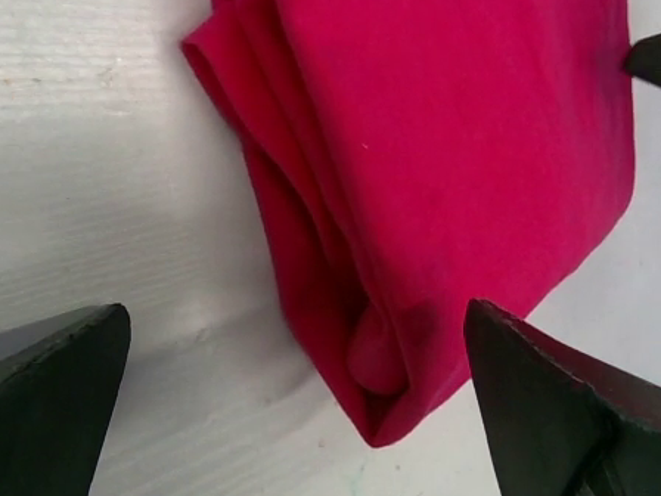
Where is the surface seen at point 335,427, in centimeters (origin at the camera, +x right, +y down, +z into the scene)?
(0.2, 6.5, 21.2)

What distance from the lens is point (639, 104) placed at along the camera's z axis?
385 mm

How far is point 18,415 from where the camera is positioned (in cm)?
9.5

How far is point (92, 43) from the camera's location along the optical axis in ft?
0.447

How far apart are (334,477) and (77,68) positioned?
6.37 inches

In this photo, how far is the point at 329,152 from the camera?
0.502 ft

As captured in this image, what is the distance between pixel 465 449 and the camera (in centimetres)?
27.5

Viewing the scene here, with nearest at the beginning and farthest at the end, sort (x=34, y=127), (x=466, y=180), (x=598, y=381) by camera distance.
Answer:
1. (x=598, y=381)
2. (x=34, y=127)
3. (x=466, y=180)

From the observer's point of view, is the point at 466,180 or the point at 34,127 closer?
the point at 34,127

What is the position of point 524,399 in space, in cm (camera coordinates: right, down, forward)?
(3.7, 2.8, 11.0)

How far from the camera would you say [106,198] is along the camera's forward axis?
14.4cm

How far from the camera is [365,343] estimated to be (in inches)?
6.90

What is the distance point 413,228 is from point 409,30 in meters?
0.057

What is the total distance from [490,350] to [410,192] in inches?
2.05

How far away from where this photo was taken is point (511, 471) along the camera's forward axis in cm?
12.0

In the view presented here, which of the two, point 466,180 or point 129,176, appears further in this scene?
point 466,180

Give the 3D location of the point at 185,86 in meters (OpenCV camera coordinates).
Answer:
(-0.040, -0.044, 0.155)

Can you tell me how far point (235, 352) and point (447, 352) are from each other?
64mm

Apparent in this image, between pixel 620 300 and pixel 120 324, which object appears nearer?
pixel 120 324

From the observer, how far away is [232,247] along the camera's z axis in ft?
0.563

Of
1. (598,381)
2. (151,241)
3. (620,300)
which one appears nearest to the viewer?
(598,381)

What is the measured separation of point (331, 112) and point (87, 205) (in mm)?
65

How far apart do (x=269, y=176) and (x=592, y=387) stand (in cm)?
10.9
